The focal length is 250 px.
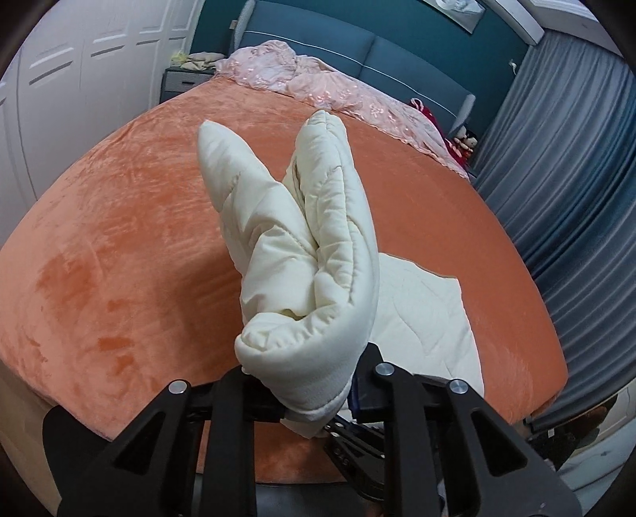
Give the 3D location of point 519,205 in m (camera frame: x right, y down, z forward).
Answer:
(1.495, -0.387, 1.320)

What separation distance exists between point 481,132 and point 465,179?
3.232 feet

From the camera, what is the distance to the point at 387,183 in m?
0.749

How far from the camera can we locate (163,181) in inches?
15.86

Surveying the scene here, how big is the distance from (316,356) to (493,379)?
0.528 meters

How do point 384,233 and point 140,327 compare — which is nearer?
point 140,327

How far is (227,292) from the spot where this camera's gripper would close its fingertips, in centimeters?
22.5

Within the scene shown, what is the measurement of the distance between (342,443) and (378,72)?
1944mm

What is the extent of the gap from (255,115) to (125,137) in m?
0.481

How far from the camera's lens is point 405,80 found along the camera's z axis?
4.482 feet

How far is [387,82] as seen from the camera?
1377 mm

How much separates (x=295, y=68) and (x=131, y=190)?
1.208 m

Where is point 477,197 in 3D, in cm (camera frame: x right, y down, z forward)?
(95.0, -35.8, 118.9)

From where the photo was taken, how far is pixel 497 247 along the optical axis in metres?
0.832

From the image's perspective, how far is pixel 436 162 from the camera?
127.2 cm

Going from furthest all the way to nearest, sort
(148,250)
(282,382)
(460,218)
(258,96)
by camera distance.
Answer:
(258,96) > (460,218) > (148,250) > (282,382)

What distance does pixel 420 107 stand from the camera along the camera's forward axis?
140.3 cm

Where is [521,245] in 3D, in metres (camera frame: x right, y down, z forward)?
(1.434, -0.085, 1.274)

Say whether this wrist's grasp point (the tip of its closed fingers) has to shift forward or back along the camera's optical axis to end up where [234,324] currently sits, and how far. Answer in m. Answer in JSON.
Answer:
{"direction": "forward", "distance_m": 0.165}

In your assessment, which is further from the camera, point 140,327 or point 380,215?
point 380,215

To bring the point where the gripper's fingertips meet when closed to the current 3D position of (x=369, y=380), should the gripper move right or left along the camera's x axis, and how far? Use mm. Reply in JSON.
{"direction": "right", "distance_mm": 19}

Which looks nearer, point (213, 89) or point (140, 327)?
point (140, 327)

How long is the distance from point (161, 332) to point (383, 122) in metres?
1.454

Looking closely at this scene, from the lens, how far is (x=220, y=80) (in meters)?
0.996

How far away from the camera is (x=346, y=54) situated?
125.9cm

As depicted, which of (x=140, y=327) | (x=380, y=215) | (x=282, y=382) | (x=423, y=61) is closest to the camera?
(x=282, y=382)

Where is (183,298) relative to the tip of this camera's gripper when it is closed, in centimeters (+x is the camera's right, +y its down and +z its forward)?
(-17.7, 1.8, 15.6)
